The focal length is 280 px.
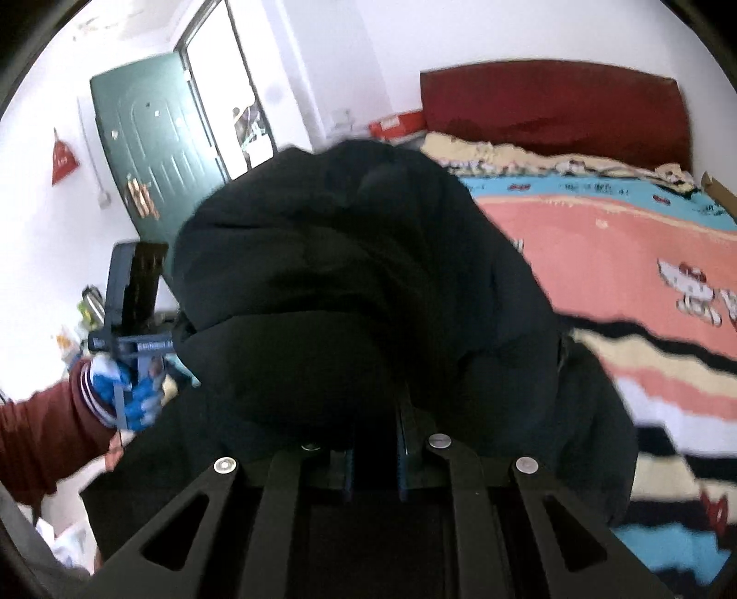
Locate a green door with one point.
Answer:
(152, 152)

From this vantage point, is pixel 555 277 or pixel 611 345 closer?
pixel 611 345

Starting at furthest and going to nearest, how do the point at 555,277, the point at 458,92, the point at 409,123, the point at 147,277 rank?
the point at 409,123 → the point at 458,92 → the point at 555,277 → the point at 147,277

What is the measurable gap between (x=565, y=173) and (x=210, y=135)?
2.155 meters

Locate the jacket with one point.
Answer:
(346,276)

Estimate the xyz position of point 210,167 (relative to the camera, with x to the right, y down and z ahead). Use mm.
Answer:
(-1167, -1048, 1590)

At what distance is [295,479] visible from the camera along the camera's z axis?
6.1 centimetres

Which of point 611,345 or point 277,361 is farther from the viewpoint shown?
point 611,345

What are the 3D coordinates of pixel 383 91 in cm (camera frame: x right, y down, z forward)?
(5.4, -137.5, 136.3)

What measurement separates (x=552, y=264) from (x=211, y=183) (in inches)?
81.96

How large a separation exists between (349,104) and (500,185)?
94.7 centimetres

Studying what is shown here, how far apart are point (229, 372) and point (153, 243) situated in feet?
0.752

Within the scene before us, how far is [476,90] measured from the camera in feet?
3.363

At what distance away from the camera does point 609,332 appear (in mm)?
289

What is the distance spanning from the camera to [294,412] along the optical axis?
0.306 ft

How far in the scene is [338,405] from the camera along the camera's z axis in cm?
9.5

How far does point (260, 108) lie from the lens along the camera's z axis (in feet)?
3.613

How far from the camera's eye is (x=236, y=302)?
0.102m

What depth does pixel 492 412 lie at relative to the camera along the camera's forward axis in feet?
0.436
